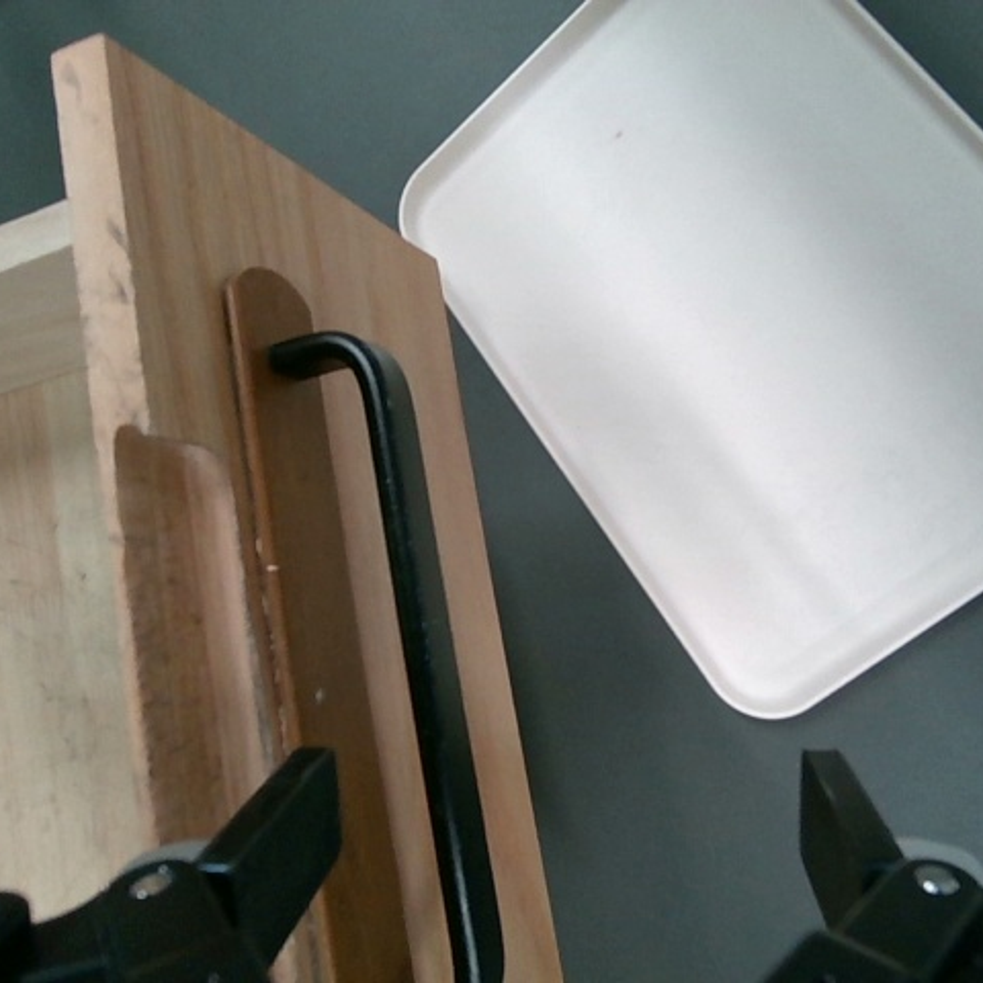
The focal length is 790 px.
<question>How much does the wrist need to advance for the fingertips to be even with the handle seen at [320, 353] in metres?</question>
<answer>0.041</answer>
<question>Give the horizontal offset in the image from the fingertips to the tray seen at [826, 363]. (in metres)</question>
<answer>right 0.120</answer>
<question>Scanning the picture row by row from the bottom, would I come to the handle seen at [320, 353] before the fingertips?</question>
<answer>no</answer>
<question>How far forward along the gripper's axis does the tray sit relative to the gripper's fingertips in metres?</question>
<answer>0.266</answer>
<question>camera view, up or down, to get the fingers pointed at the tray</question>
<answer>up</answer>
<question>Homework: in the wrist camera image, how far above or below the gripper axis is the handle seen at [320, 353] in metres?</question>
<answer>up 0.082</answer>
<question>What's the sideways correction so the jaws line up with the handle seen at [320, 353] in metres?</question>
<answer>left 0.059</answer>
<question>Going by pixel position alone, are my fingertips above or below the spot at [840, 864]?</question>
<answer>above</answer>
